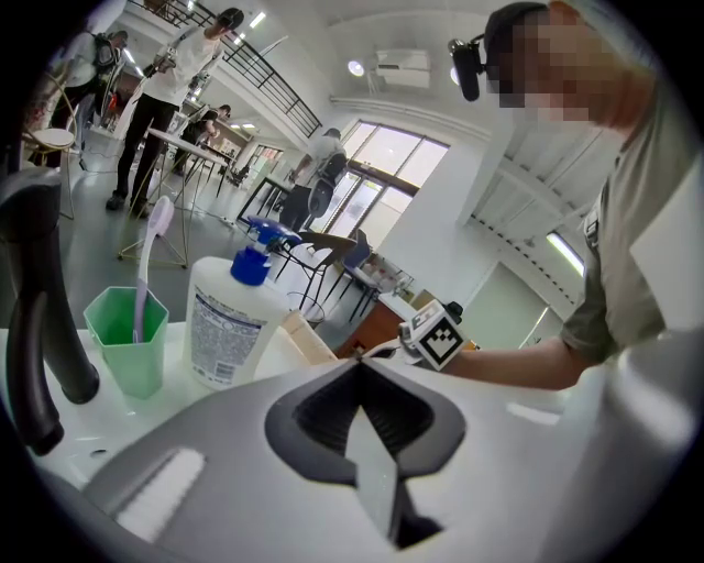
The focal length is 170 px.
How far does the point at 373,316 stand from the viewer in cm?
118.6

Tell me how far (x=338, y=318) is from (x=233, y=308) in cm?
171.1

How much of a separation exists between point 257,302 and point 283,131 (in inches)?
245.86

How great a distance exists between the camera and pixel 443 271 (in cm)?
344.6

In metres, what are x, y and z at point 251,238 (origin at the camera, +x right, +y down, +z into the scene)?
(-1.277, -0.511, 1.832)

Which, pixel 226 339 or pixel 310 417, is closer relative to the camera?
pixel 310 417

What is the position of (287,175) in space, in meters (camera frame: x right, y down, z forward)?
(-2.238, -3.474, 4.801)

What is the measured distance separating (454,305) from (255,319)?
3803mm

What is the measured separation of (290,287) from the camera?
1509 millimetres

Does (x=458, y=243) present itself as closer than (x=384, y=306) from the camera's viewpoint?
No

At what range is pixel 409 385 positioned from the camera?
68 millimetres

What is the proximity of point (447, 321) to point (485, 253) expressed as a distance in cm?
404.8

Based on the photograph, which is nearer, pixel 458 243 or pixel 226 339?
pixel 226 339

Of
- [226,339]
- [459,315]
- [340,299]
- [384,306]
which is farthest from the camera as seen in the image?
[459,315]

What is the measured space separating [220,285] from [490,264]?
428.7 centimetres

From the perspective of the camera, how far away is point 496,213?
7.924 ft

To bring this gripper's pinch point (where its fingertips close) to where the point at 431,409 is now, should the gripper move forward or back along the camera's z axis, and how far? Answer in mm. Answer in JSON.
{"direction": "back", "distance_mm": 58}

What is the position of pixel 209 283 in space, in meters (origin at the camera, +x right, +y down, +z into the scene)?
(-0.112, 0.003, 0.104)

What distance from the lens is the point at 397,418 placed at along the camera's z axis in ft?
0.220

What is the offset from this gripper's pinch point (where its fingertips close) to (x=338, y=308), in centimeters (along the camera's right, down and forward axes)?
(-20.7, 29.7, 186.2)

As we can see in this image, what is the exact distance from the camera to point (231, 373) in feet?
0.440

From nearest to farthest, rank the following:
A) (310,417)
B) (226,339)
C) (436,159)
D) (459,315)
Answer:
(310,417) < (226,339) < (459,315) < (436,159)

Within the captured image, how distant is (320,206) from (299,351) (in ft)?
6.274

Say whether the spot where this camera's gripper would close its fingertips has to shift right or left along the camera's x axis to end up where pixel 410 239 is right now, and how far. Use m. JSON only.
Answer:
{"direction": "right", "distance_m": 1.294}

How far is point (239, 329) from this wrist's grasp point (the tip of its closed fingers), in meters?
0.104

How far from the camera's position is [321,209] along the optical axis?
75.23 inches

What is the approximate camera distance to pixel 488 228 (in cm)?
302.4
